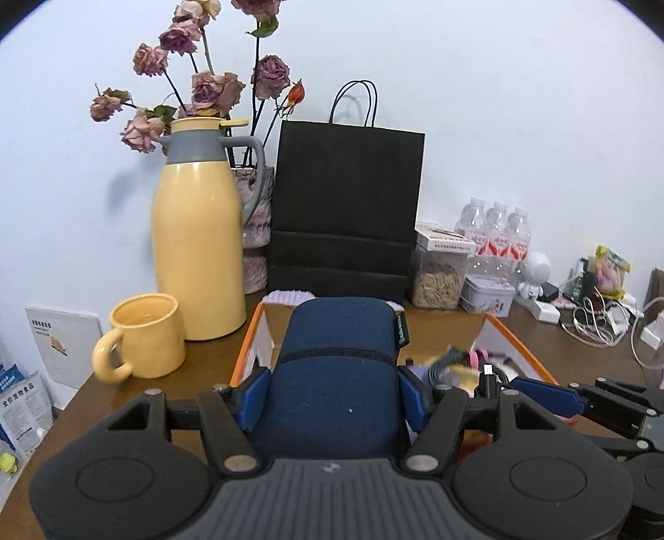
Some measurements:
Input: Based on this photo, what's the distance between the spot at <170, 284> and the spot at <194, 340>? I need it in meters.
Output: 0.091
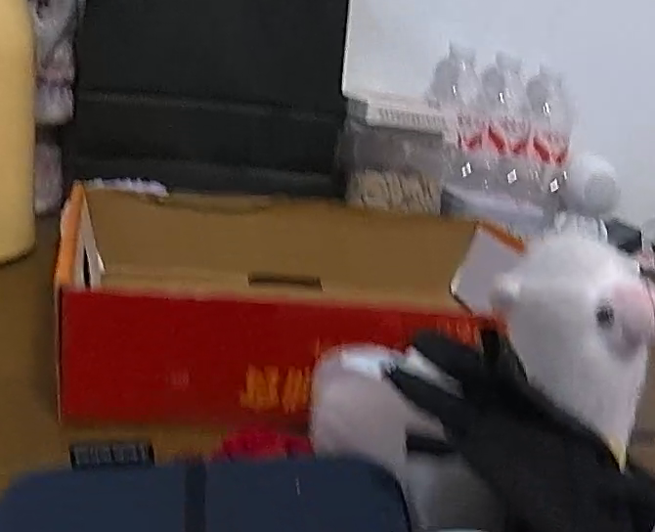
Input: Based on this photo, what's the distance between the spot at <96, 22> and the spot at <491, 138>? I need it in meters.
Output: 0.451
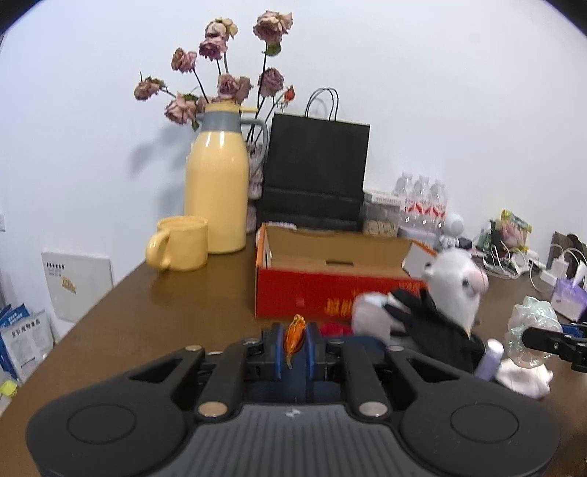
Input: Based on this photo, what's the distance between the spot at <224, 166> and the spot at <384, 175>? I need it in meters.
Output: 0.503
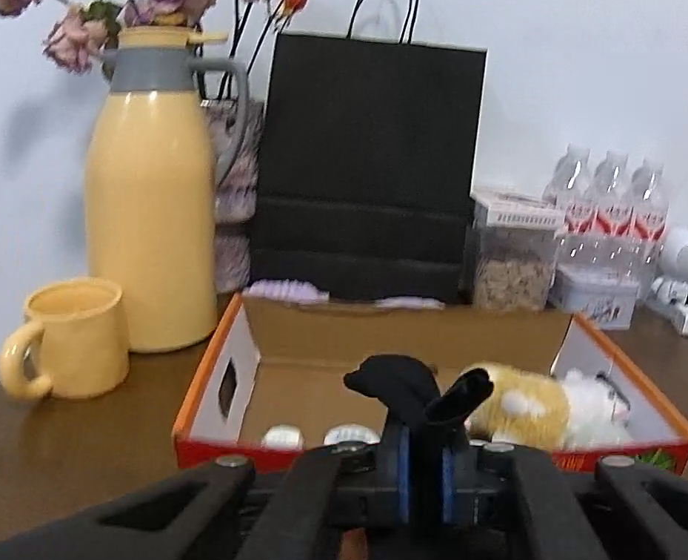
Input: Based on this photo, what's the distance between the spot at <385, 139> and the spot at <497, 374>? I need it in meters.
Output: 0.331
